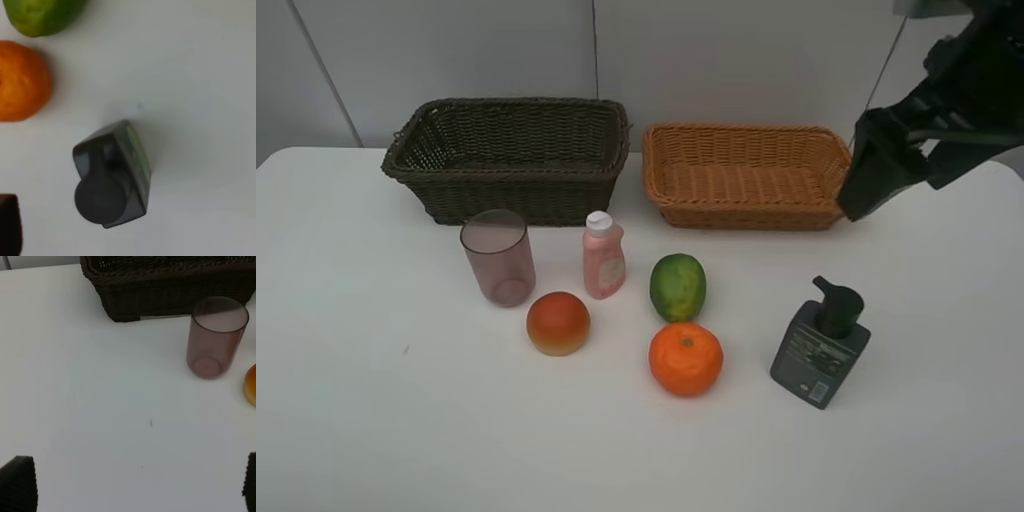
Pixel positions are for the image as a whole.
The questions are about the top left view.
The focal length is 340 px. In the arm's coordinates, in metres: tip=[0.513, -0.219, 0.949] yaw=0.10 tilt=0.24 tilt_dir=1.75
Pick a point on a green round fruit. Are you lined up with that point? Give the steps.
Green round fruit: pixel (44, 5)
Where the gripper would land: (145, 120)
Error right in the picture ≈ -0.080 m
Error up in the picture ≈ 0.096 m
Picture right, in the arm's axes = (cos(yaw), sin(yaw)) = (cos(0.10), sin(0.10)) = (0.995, 0.100)
Picture up, in the arm's axes = (-sin(yaw), cos(yaw)) = (-0.100, 0.995)
Move = error right × picture right + error up × picture up = -0.080 × (0.995, 0.100) + 0.096 × (-0.100, 0.995) = (-0.089, 0.088) m
New position = tip + move = (0.513, -0.219) + (-0.089, 0.088) = (0.424, -0.131) m
Length of the move = √((-0.089)² + 0.088²) = 0.125 m
Lined up (within 0.02 m)? 0.125 ≥ 0.02, so no
